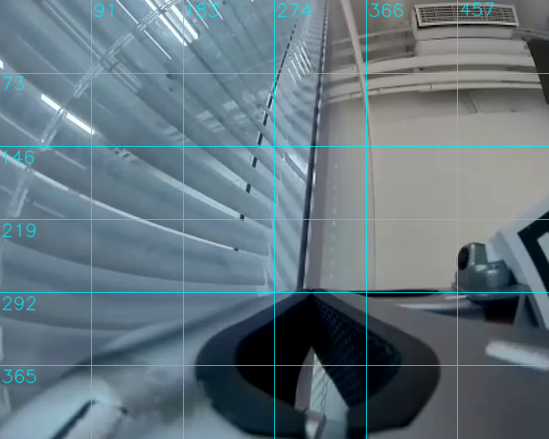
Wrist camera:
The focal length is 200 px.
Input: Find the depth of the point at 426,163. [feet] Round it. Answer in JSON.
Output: {"result_ft": 4}
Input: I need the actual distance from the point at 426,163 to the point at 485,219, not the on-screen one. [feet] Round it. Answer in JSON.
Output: {"result_ft": 2}
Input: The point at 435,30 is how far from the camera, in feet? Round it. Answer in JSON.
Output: {"result_ft": 3}
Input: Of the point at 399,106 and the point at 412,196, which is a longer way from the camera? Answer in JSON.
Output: {"result": "point at 399,106"}
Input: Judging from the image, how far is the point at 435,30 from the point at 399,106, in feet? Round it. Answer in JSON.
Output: {"result_ft": 3}
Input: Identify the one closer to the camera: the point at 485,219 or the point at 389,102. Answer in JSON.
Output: {"result": "point at 485,219"}
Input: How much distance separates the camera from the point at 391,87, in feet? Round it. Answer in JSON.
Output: {"result_ft": 4}
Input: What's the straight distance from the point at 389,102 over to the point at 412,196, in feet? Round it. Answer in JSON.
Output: {"result_ft": 4}
